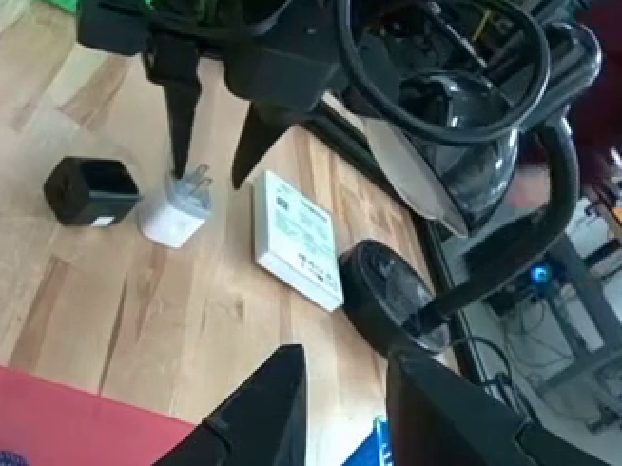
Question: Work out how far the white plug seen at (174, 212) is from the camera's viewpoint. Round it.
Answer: Depth: 0.39 m.

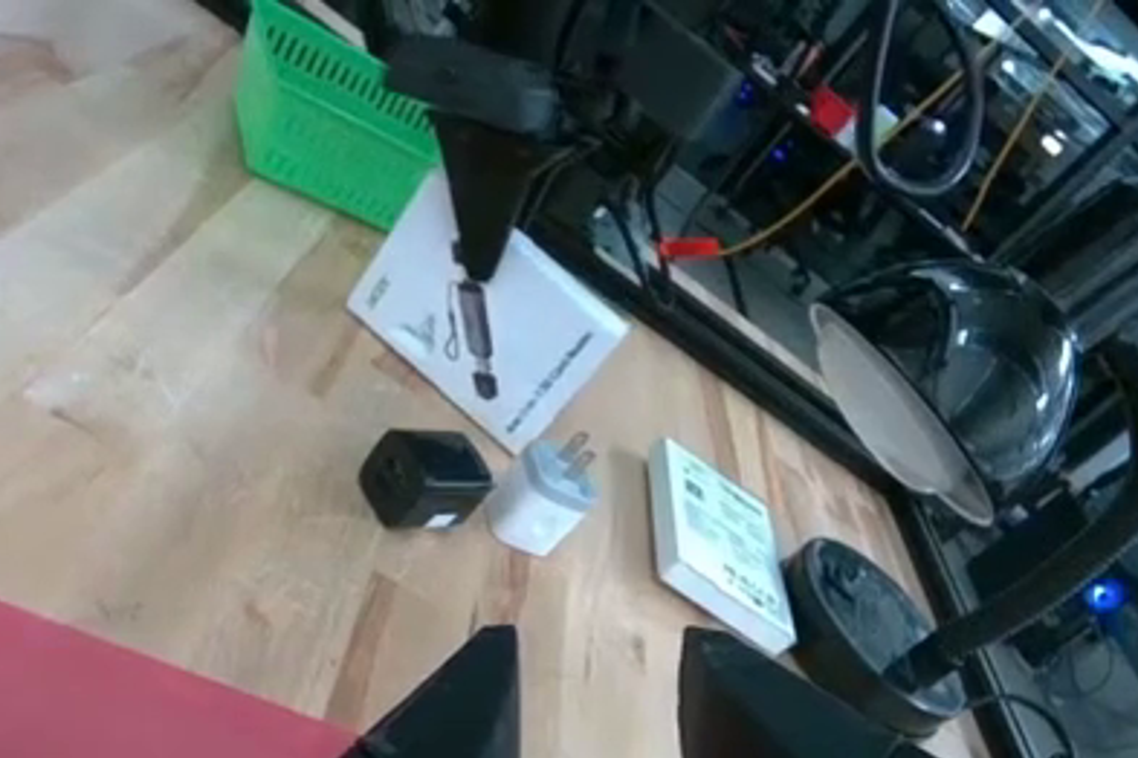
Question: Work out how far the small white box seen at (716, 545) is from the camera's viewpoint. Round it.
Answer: Depth: 0.50 m.

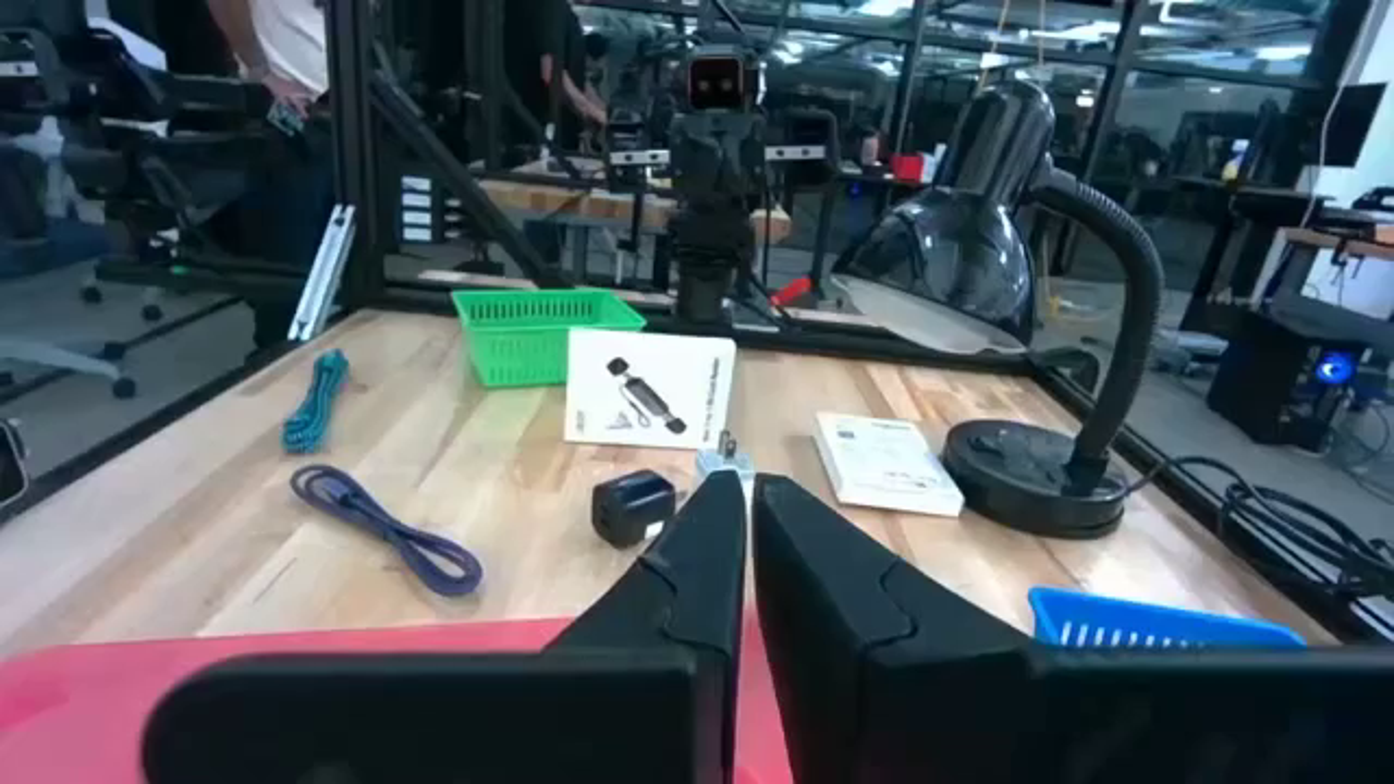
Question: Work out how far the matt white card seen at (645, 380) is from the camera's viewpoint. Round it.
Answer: Depth: 0.50 m.

